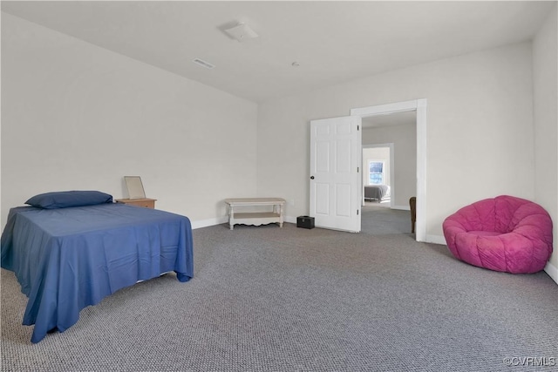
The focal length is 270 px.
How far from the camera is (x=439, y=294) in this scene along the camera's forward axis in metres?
2.19

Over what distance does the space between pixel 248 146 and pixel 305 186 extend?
5.16 ft

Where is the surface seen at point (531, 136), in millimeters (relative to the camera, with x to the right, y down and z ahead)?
(3036, -598, 3232)

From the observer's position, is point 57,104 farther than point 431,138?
No

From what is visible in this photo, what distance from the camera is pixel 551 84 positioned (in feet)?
8.63

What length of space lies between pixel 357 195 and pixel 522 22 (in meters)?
2.86

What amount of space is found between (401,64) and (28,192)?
5028mm

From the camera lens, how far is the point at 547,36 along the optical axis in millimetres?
2721

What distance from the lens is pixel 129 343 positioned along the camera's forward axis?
153 centimetres

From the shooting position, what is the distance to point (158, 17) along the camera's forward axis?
2.84 m

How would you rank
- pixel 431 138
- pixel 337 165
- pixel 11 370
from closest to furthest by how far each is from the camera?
pixel 11 370 < pixel 431 138 < pixel 337 165

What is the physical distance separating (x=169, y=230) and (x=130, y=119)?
7.77 ft

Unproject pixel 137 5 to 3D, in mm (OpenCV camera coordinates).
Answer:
(-1393, -1775, 2643)

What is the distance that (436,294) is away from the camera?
7.13ft

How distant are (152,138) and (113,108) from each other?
2.11 ft

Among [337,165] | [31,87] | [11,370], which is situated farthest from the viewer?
[337,165]

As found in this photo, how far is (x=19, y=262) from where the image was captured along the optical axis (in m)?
2.26

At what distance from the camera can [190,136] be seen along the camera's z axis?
4703 mm

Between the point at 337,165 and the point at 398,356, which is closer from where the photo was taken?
the point at 398,356

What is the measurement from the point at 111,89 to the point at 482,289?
15.6ft

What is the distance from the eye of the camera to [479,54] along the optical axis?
11.7 ft

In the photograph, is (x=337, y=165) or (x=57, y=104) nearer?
(x=57, y=104)

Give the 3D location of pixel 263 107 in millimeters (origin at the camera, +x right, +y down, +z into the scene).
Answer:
(-336, -1729, 5922)
